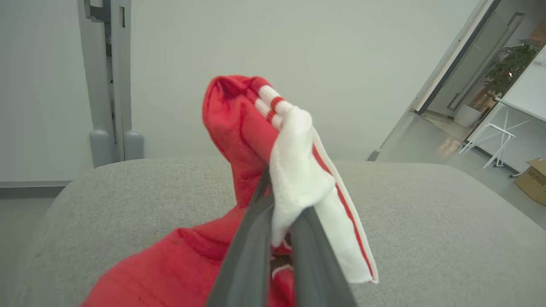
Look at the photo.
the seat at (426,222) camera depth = 0.366 metres
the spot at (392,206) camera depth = 0.372 metres
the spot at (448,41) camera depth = 0.730 metres
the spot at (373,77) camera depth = 0.704 metres
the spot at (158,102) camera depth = 0.501 metres
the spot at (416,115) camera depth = 3.618 metres
